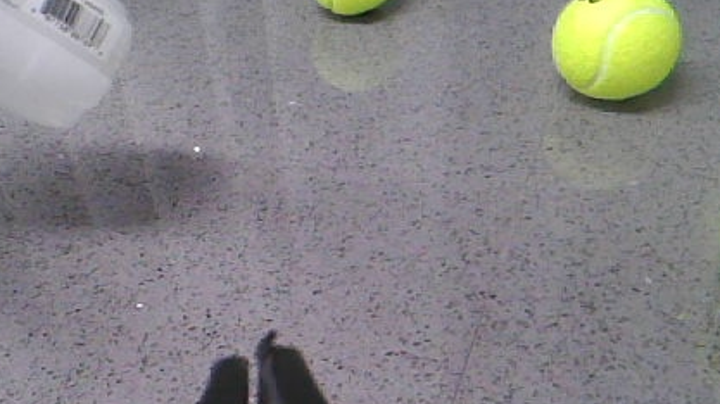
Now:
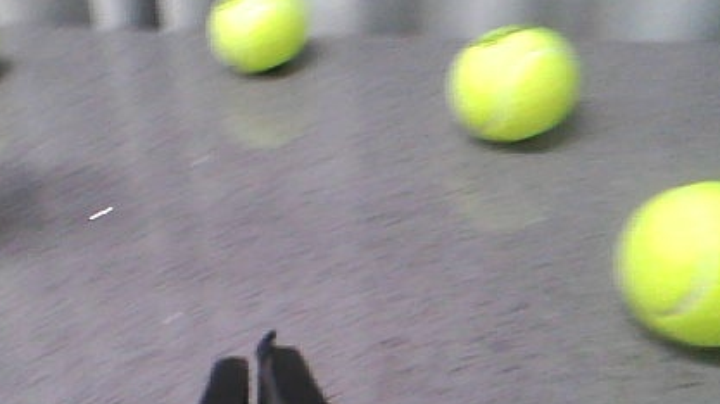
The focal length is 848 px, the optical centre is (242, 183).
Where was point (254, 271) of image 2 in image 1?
[345, 217]
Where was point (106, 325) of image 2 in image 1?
[200, 259]
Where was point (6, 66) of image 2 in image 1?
out of view
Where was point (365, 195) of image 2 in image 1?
[457, 148]
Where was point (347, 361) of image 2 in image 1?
[437, 311]
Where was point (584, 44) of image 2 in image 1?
[692, 0]
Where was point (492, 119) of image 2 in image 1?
[592, 78]
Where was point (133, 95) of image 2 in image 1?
[224, 34]
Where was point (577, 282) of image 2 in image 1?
[675, 247]
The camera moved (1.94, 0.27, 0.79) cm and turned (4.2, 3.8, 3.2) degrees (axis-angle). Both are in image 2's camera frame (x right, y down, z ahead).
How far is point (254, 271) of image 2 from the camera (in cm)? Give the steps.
Match in image 1: (345, 217)
Lens distortion: small
With the camera's turn undone = (345, 217) rotated by (-4.2, -3.8, -3.2) degrees = (292, 275)
Disparity in x = 292 - 254 = 38 px
Pixels from centre = 292 - 242 = 50 px
Depth = (focal length × move right - pixels from centre × move ahead) / disparity = (848 × 1.94 - 50 × 0.79) / 38 = (1645.12 - 39.5) / 38 = 1605.62 / 38 = 42.3 cm
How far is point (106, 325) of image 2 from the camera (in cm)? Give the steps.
Match in image 1: (200, 259)
Lens distortion: small
With the camera's turn undone = (200, 259) rotated by (-4.2, -3.8, -3.2) degrees = (149, 327)
Disparity in x = 149 - 106 = 43 px
Pixels from centre = 149 - 242 = -93 px
Depth = (focal length × move right - pixels from centre × move ahead) / disparity = (848 × 1.94 - (-93) × 0.79) / 43 = (1645.12 - (-73.47)) / 43 = 1718.59 / 43 = 40.0 cm
